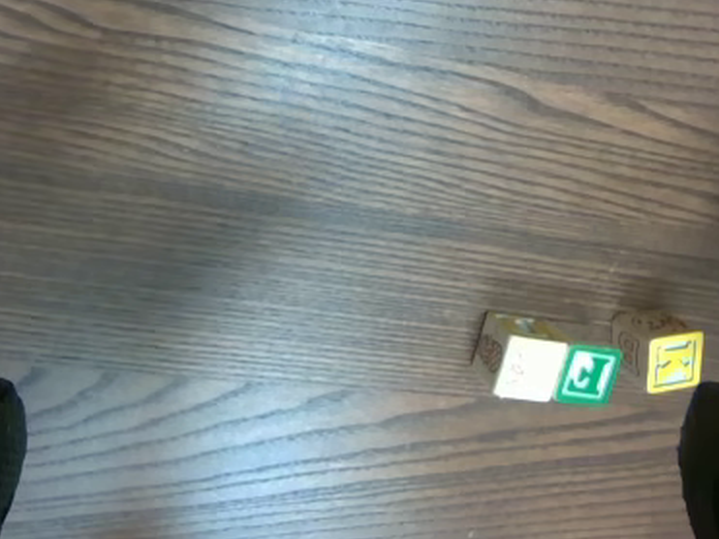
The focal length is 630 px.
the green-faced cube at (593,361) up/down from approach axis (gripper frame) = 12.9 centimeters down
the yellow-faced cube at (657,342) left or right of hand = right
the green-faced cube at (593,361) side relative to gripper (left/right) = right
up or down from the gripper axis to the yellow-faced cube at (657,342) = down
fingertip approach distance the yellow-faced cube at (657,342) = 17.2 centimeters
